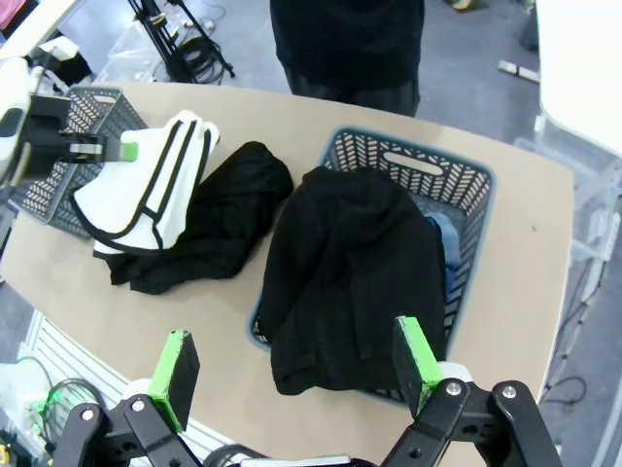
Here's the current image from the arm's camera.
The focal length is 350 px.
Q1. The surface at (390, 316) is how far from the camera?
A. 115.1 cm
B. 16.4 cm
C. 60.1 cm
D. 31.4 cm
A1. D.

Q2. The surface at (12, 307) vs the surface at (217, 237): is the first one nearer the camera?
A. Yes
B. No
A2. B.

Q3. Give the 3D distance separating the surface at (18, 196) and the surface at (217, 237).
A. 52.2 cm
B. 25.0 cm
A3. A.

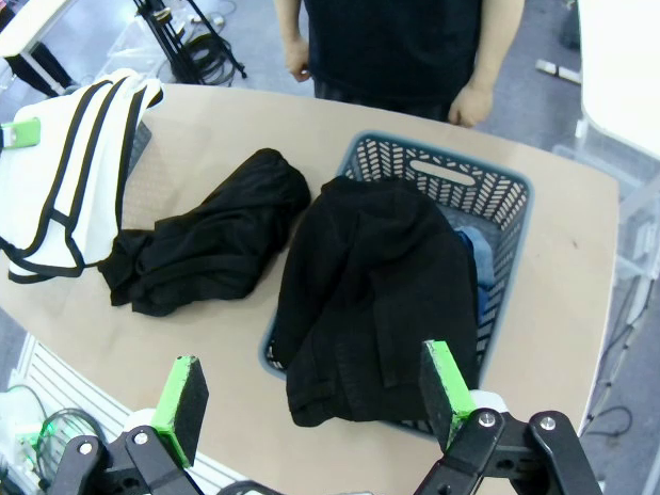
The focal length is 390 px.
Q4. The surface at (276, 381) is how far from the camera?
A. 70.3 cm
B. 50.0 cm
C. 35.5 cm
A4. B.

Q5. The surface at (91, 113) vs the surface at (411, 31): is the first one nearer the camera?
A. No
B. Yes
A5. B.

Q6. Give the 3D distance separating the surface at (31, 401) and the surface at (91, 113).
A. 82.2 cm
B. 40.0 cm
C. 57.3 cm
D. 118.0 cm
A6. A.

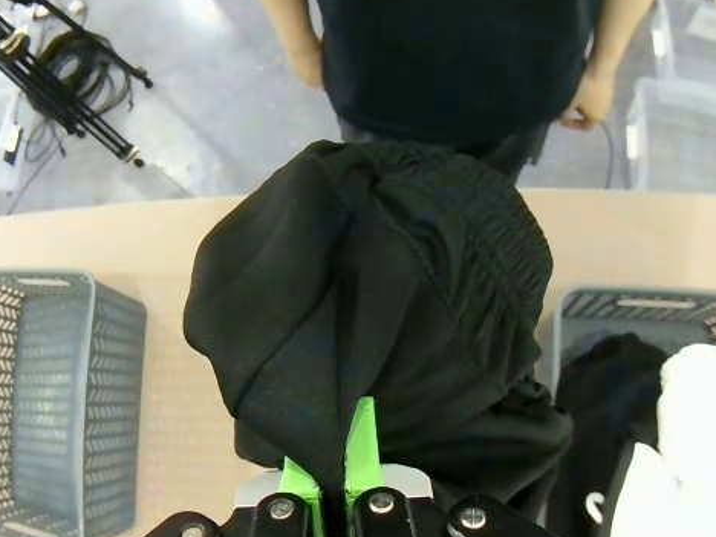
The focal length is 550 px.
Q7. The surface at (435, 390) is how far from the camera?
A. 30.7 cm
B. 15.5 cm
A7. B.

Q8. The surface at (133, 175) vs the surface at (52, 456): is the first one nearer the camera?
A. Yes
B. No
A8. B.

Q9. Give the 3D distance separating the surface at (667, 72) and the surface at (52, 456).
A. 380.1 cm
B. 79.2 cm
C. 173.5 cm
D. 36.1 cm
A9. C.

